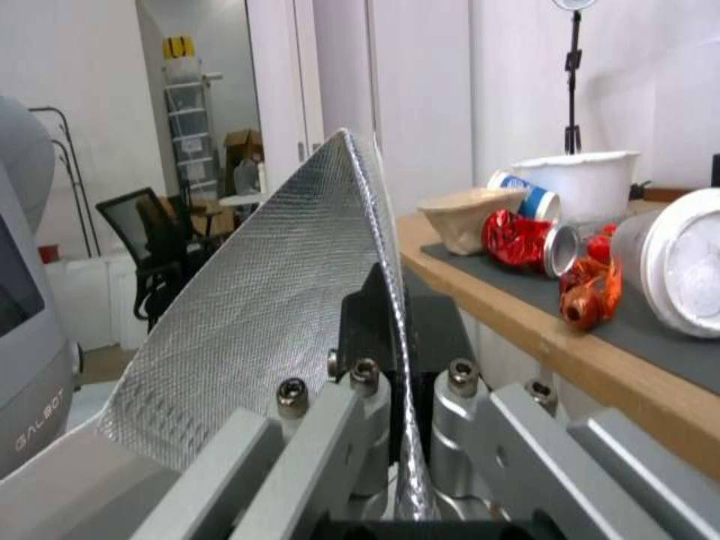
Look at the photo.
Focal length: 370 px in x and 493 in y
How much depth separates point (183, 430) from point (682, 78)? 56.1 cm
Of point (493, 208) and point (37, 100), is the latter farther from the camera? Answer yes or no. yes
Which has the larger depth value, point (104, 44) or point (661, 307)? point (104, 44)
